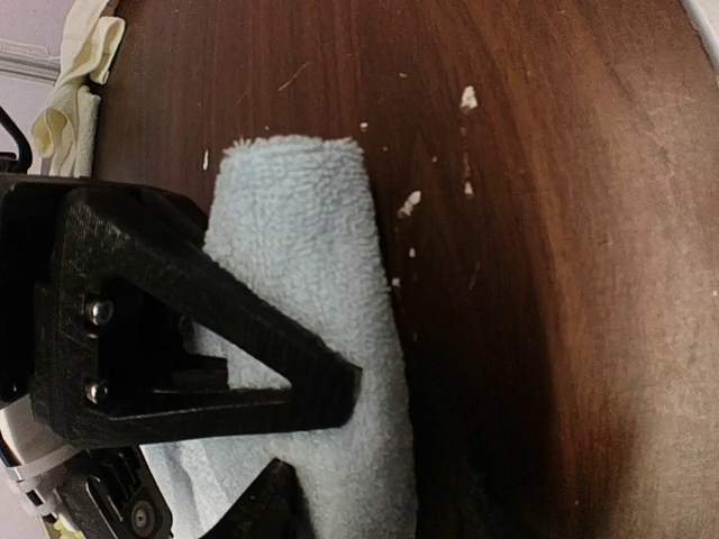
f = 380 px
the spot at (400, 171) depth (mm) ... 103
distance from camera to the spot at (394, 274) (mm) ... 105
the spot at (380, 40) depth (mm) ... 104
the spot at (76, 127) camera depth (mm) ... 235
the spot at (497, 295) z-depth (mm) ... 90
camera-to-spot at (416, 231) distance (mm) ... 101
